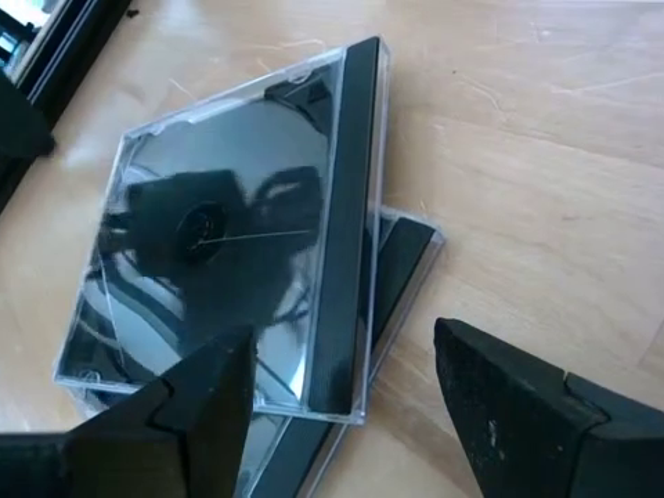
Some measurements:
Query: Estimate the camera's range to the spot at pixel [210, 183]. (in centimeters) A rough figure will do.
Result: It's roughly 17 cm from the lens.
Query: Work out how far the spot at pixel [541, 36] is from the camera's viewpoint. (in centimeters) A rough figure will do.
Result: 14 cm or so.
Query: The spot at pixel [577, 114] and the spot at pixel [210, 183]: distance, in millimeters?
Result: Roughly 123 mm.
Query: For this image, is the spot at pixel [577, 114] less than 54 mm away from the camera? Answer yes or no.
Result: no
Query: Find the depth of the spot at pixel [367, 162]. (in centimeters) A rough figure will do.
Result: Roughly 13 cm.
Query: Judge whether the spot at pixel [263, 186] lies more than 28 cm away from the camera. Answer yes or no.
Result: no
